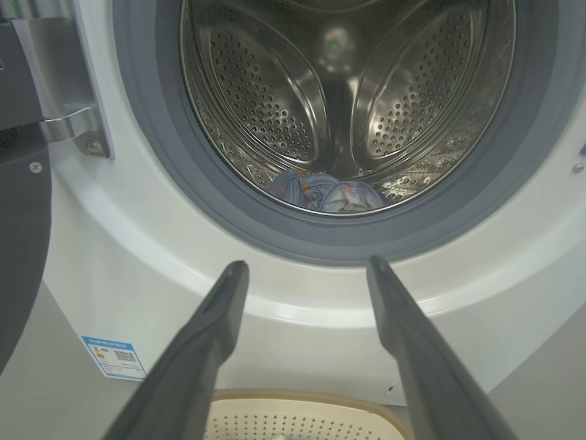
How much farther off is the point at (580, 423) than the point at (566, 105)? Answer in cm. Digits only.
25.7
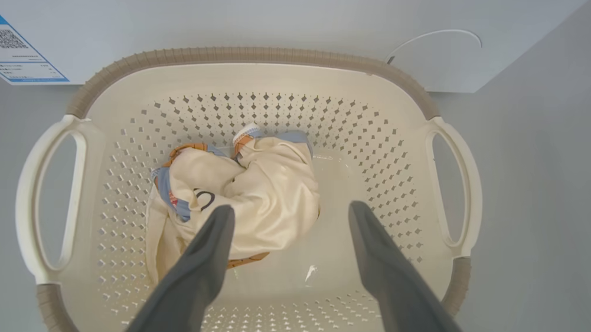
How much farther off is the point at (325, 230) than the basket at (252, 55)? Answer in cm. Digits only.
8.2
